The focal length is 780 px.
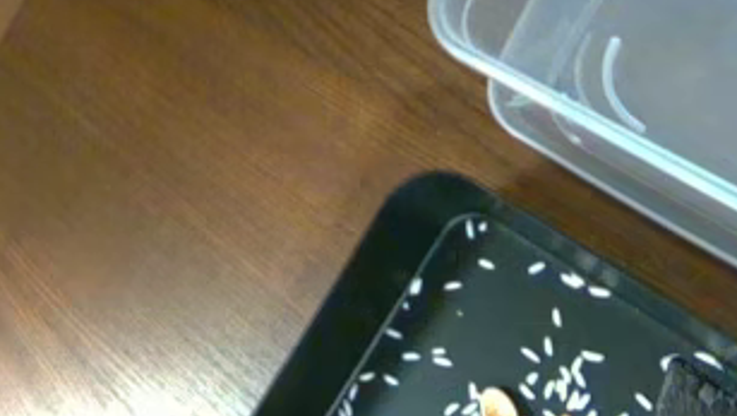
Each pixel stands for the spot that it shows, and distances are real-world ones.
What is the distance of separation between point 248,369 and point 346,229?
3.11 inches

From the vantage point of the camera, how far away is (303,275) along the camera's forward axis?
0.356 meters

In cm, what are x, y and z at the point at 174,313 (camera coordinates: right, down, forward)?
(-9.7, 5.2, 38.5)

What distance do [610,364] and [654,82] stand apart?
0.339 ft

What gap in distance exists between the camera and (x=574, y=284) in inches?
11.84

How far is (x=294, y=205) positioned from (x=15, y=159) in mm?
210

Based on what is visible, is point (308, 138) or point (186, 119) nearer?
point (308, 138)

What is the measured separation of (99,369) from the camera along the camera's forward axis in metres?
0.401

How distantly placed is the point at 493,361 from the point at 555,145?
0.282ft

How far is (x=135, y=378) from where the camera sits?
15.30 inches

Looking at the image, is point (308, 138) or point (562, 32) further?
point (308, 138)

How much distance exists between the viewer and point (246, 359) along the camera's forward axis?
36.2cm

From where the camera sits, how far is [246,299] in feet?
1.208

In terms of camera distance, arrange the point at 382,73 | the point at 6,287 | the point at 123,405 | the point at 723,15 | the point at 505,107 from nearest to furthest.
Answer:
the point at 723,15, the point at 505,107, the point at 382,73, the point at 123,405, the point at 6,287

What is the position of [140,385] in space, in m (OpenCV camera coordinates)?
(-0.114, 0.088, 0.387)

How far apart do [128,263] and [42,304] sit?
67 millimetres

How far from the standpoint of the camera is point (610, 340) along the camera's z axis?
29.3 cm

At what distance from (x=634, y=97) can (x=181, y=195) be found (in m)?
0.221

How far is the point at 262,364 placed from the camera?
1.174 ft

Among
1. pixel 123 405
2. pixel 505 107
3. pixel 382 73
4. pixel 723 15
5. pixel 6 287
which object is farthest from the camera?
pixel 6 287

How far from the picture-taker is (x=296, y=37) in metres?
0.383

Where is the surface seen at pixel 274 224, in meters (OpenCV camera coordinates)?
(-0.045, 0.007, 0.368)

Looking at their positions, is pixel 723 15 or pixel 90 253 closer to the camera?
pixel 723 15
